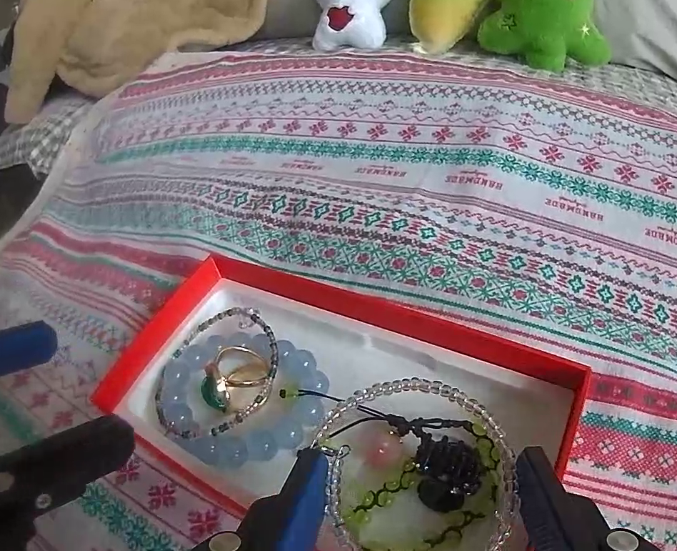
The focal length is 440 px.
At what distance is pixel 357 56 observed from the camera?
434mm

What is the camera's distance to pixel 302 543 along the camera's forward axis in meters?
0.08

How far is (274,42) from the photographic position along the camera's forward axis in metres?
0.67

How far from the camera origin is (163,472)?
0.19 m

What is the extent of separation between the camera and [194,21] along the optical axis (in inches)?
27.41

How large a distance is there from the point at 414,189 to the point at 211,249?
141mm

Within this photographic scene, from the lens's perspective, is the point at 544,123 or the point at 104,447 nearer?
the point at 104,447

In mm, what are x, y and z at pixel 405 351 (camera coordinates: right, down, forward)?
(26, 29, 165)

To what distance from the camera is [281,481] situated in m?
0.14

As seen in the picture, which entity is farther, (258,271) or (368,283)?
(368,283)

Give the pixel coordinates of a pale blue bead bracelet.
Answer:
(263,444)

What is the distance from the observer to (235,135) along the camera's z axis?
407 mm

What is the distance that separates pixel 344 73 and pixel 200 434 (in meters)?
0.37

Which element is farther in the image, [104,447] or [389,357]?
[389,357]

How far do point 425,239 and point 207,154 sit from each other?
0.26m

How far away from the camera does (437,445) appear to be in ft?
0.43

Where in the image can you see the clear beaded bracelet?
(420,484)

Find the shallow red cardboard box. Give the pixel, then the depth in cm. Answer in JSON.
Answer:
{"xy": [533, 415], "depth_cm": 13.4}

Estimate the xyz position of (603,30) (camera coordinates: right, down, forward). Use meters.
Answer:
(0.331, -0.354, 0.453)

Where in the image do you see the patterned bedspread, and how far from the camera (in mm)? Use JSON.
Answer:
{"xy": [670, 287], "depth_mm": 206}

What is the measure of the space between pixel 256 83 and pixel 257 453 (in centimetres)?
40.7
